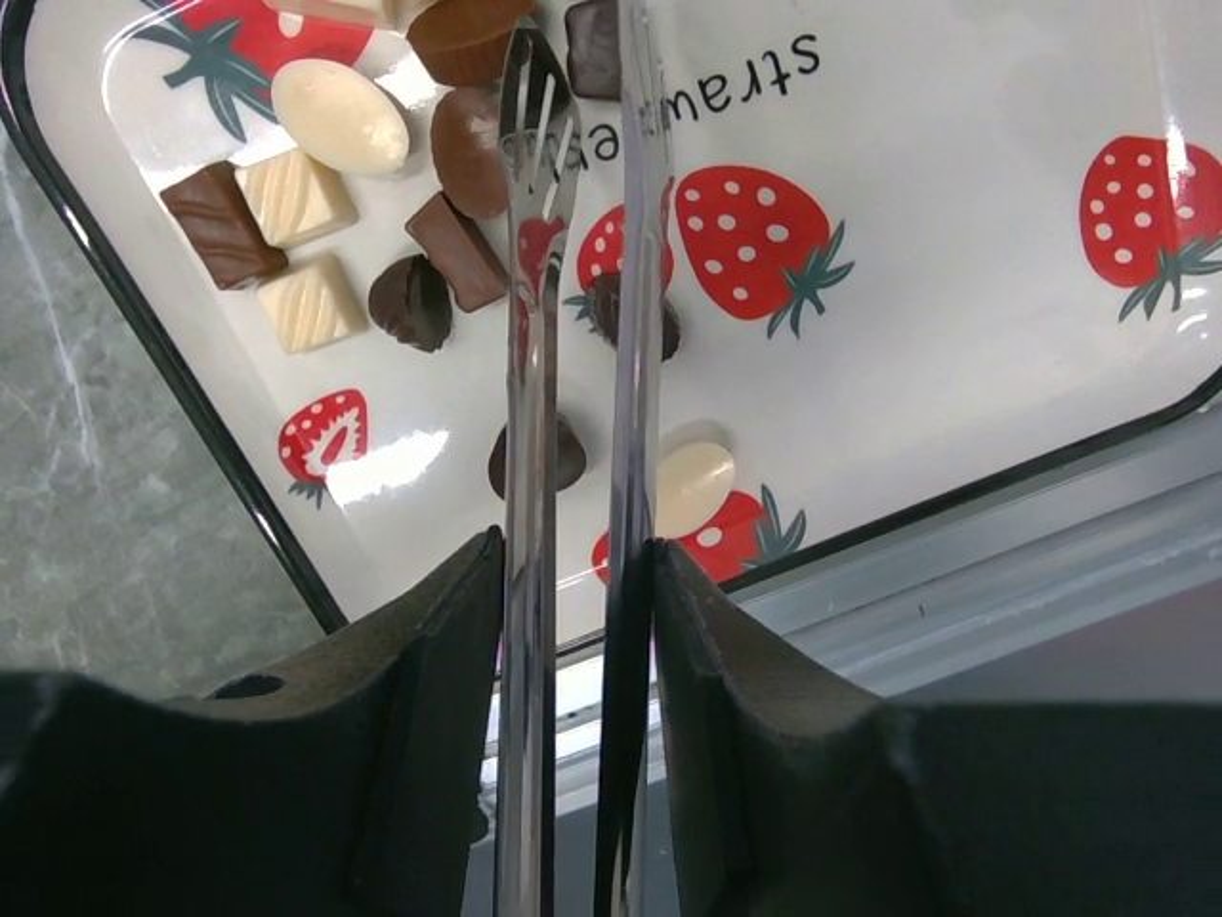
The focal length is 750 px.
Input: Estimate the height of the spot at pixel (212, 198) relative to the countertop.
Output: approx. 0.020 metres
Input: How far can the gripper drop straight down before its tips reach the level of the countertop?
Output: approx. 0.126 metres
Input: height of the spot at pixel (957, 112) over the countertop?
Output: approx. 0.000 metres
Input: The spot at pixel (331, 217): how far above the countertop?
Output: approx. 0.018 metres
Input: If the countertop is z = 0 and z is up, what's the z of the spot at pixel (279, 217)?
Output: approx. 0.019 metres
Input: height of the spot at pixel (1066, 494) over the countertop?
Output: approx. 0.000 metres
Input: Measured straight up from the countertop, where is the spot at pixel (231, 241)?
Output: approx. 0.020 metres
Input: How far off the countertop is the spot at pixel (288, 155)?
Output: approx. 0.019 metres
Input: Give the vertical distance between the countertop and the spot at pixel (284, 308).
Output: approx. 0.019 metres
